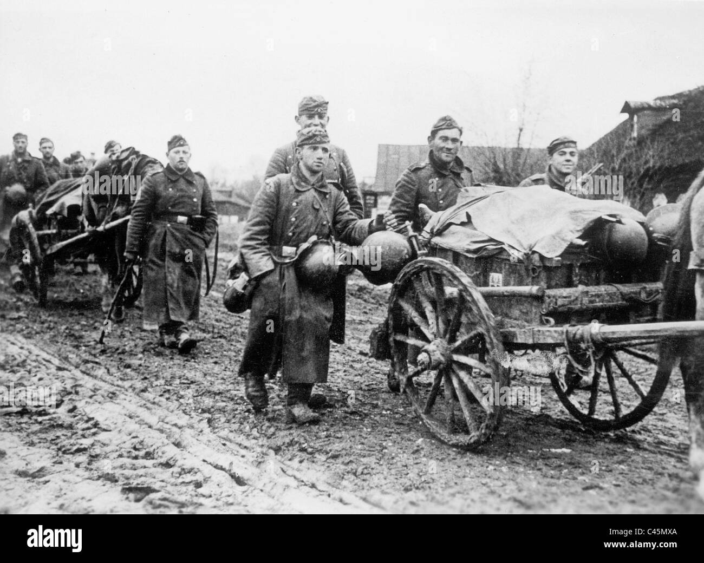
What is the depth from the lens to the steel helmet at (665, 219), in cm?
373.4
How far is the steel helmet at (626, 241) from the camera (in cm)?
344.3
